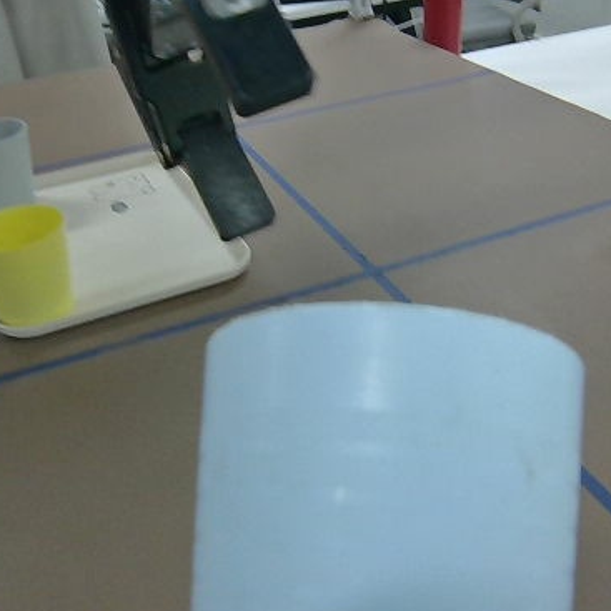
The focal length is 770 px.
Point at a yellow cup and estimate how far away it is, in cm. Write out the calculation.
Position in the image: (17, 243)
Opposite edges: (8, 209), (27, 325)
Span in the image = √((27 - 8)² + (325 - 209)²) = 118 px
True span ≈ 9.6 cm
Depth = focal length · true span / span in the image = 770 · 9.6 / 118 = 62.6 cm
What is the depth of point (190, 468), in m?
0.477
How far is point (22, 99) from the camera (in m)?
1.151
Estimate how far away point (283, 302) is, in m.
0.629
